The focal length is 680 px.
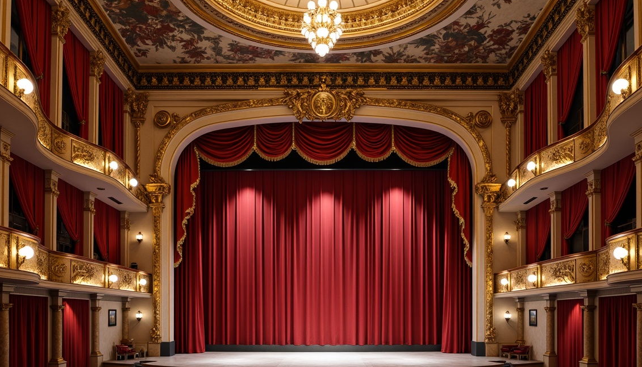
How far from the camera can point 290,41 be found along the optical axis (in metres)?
18.8

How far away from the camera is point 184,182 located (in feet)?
69.9

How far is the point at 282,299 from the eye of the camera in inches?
902

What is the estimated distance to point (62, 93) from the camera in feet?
52.2

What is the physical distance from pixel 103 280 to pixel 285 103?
24.9 feet

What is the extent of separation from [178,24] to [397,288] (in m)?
11.2

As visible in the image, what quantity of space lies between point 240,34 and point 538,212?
31.1 feet

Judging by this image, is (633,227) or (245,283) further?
(245,283)

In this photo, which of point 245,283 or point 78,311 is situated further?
point 245,283

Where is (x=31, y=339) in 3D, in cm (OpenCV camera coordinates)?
(-589, 317, 1391)

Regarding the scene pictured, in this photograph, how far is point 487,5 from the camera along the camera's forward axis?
1657 cm

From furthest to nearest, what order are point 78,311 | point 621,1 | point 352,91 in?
point 352,91 → point 78,311 → point 621,1

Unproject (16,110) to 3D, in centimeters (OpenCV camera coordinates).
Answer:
(-500, -120, 1121)

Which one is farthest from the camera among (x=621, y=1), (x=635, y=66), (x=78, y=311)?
(x=78, y=311)

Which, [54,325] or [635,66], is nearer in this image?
[635,66]

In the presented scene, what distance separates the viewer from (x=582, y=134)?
14025mm

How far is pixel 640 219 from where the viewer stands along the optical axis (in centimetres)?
1228

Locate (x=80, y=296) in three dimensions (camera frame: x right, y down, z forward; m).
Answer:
(-5.80, 2.72, 16.50)

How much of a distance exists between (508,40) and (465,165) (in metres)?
4.47

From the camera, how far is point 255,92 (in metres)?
20.7

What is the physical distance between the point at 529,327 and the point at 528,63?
7.33 m

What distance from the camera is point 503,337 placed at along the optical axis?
65.6ft

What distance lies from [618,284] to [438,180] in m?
11.1
